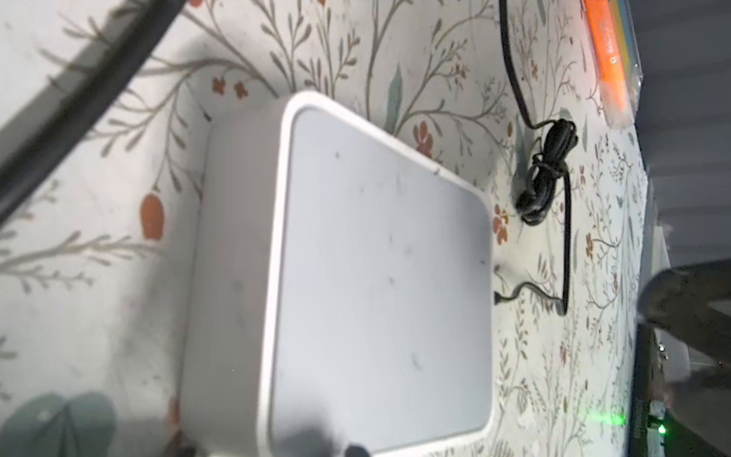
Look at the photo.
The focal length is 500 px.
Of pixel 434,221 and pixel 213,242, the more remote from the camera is pixel 434,221.
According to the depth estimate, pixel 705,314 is 16.9 cm from the camera.
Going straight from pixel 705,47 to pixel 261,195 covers 60.0 cm.
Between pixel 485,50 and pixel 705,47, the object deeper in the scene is pixel 705,47.
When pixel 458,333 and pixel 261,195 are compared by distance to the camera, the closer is pixel 261,195.
